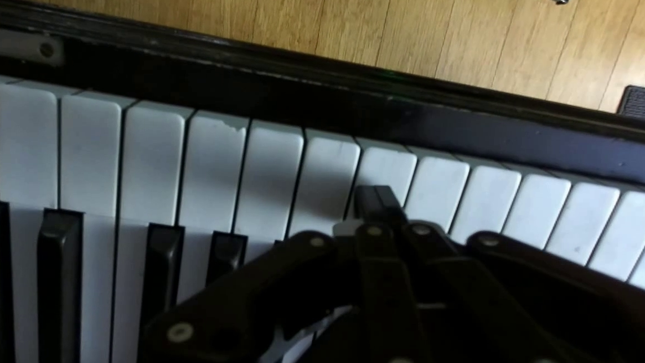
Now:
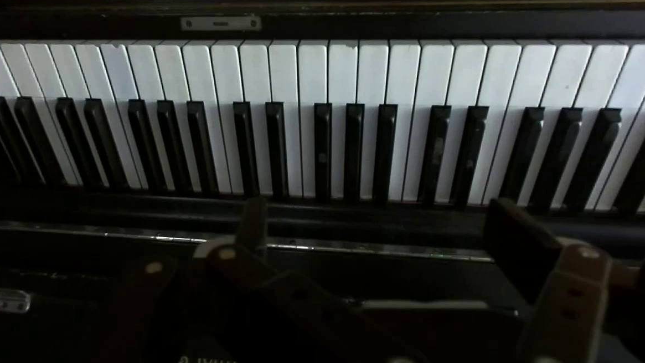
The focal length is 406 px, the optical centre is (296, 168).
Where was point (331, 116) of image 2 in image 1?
[180, 253]
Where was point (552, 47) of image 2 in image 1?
[566, 184]
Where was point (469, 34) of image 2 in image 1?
[434, 140]
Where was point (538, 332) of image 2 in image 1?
on the gripper
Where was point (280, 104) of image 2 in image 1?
[76, 216]
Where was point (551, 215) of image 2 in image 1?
out of view
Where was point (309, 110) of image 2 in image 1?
[137, 234]
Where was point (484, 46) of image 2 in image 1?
[464, 165]
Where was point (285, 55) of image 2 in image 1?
[98, 120]
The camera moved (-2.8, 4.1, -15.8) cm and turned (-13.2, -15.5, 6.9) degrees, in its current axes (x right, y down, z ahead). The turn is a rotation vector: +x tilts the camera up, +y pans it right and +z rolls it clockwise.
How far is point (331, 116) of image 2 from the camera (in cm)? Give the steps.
In image 1: (180, 253)
Lens distortion: small
Corrected for the turn = (180, 253) rotated by (13.2, 15.5, -6.9) degrees = (299, 163)
Parallax in y = 163 − 116 = 47 px
Pixels from centre = 163 − 168 = -5 px
Depth = (focal length × move down − pixels from centre × move ahead) / parallax = (406 × 4.1 − (-5) × (-15.8)) / 47 = (1664.6 − 79) / 47 = 1585.6 / 47 = 33.7 cm
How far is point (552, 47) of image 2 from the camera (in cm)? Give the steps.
In image 1: (566, 184)
Lens distortion: small
Corrected for the turn = (566, 184) rotated by (13.2, 15.5, -6.9) degrees = (772, 29)
Parallax in x = 772 − 552 = 220 px
Pixels from centre = 772 − 296 = 476 px
Depth = (focal length × move right − pixels from centre × move ahead) / parallax = (406 × (-2.8) − 476 × (-15.8)) / 220 = (-1136.8 − (-7520.8)) / 220 = 6384 / 220 = 29.0 cm
